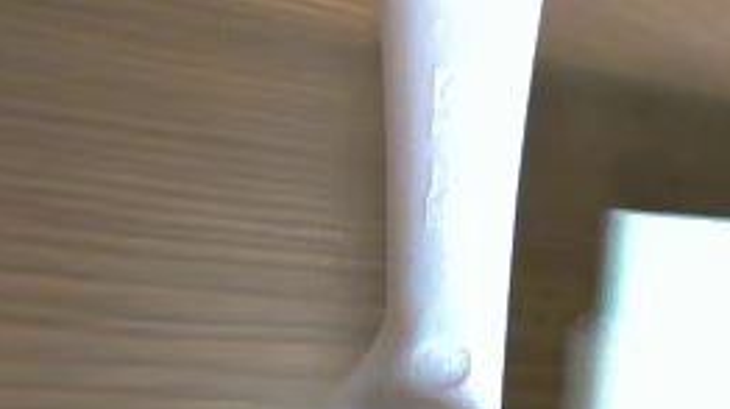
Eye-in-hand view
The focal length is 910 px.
Operator: Can you tell how far the spot at (575, 93) is from the camera?
A) 9.4 in B) 20.0 in
Robot: A
Operator: Can you tell how far the spot at (670, 379) is from the camera?
A) 7.8 in B) 4.4 in C) 2.5 in
Robot: A
Operator: Can you tell how far the spot at (90, 301) is from the camera?
A) 4.2 in B) 13.8 in C) 7.6 in
Robot: C
